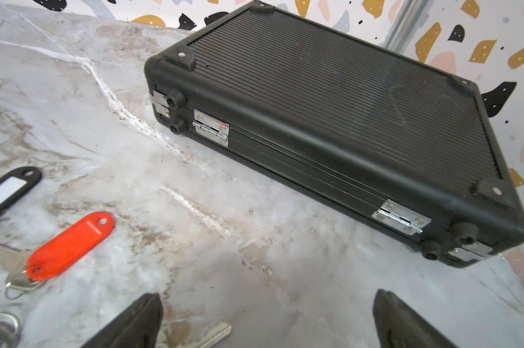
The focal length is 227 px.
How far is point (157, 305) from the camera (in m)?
0.09
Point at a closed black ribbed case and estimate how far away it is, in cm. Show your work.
Pixel: (335, 114)
Edge pixels: (184, 39), (522, 206)
Apparent size = sqrt((522 - 184)^2 + (206 - 39)^2) = 377 px
True size: about 28.2 cm
Depth = focal length * true size / apparent size = 227 * 28.2 / 377 = 17.0 cm
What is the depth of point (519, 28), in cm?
25.5
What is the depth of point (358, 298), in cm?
16.0
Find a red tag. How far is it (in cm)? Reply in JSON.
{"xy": [71, 243], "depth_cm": 14.6}
